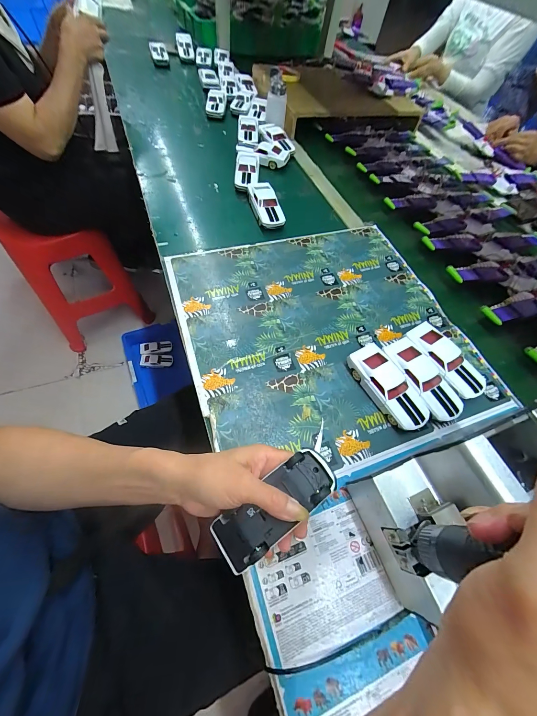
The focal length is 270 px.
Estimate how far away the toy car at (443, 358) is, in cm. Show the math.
Endpoints: (417, 325), (480, 395)
Actual size ≈ 14.2 cm
Size in pixels = √((480 - 417)² + (395 - 325)²) = 94 px
Depth = focal length × actual size / size in pixels = 270 × 14.2 / 94 = 40.8 cm
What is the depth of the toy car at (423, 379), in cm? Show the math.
Endpoints: (397, 340), (455, 420)
Actual size ≈ 14.3 cm
Size in pixels = √((455 - 397)² + (420 - 340)²) = 99 px
Depth = focal length × actual size / size in pixels = 270 × 14.3 / 99 = 39.0 cm
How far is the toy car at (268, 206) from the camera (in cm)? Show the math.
Endpoints: (256, 183), (275, 229)
Actual size ≈ 10.3 cm
Size in pixels = √((275 - 256)² + (229 - 183)²) = 50 px
Depth = focal length × actual size / size in pixels = 270 × 10.3 / 50 = 55.6 cm
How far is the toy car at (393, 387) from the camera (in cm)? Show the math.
Endpoints: (357, 350), (422, 428)
Actual size ≈ 14.3 cm
Size in pixels = √((422 - 357)² + (428 - 350)²) = 102 px
Depth = focal length × actual size / size in pixels = 270 × 14.3 / 102 = 37.9 cm
